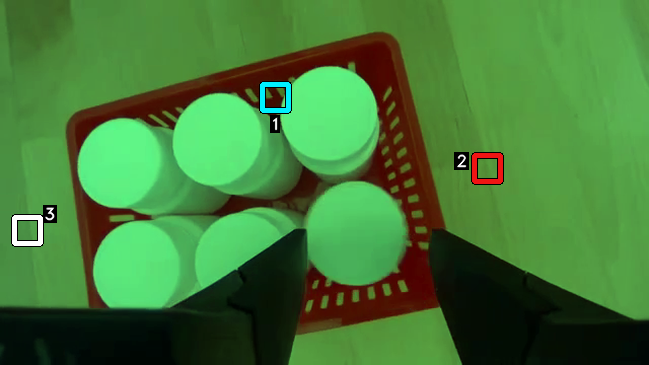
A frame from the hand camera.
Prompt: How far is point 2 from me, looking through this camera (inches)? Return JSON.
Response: {"result_in": 7.0}

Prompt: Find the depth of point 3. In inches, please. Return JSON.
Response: {"result_in": 7.8}

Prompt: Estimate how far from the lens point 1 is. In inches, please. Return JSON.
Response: {"result_in": 6.0}

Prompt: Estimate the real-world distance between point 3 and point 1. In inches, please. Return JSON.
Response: {"result_in": 7.0}

